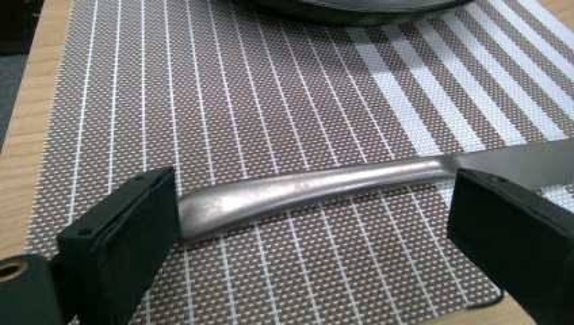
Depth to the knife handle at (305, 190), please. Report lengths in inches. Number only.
4.4
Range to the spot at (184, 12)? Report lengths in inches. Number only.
6.7
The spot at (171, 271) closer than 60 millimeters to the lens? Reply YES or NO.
NO.
